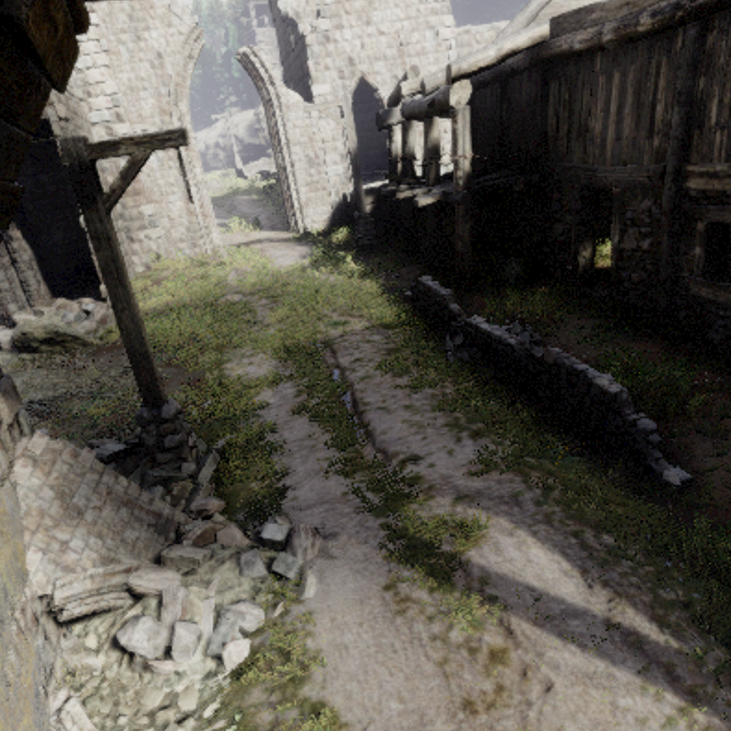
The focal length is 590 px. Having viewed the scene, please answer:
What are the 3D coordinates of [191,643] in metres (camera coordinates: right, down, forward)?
(-1.71, 2.73, 5.48)

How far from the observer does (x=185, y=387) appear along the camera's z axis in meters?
12.4

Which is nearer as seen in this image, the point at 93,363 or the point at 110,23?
the point at 93,363

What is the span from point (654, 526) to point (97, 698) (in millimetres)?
5953

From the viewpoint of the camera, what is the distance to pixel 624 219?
12.3 m

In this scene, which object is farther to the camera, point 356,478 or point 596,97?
point 596,97

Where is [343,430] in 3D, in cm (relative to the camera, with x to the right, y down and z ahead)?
(-37, 108, 942)

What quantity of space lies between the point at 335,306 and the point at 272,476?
796 centimetres

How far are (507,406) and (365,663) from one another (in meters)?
5.16

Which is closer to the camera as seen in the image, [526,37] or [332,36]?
[526,37]

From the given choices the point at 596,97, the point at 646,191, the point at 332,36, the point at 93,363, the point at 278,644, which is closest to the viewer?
the point at 278,644

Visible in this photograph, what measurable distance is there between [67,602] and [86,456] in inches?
70.9

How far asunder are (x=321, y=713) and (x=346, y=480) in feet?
11.9

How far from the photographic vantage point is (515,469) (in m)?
7.65

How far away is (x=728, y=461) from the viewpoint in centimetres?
746

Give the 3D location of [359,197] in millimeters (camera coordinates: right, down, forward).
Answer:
(-234, -5596, 20952)

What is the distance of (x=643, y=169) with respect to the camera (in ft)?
37.8

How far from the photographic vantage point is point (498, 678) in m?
4.80

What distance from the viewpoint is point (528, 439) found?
8405 millimetres

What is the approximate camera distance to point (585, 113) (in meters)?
13.2

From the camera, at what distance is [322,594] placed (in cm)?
594

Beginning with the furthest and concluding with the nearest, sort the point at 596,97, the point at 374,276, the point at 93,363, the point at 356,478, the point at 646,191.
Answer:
the point at 374,276 → the point at 93,363 → the point at 596,97 → the point at 646,191 → the point at 356,478

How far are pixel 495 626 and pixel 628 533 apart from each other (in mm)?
1939
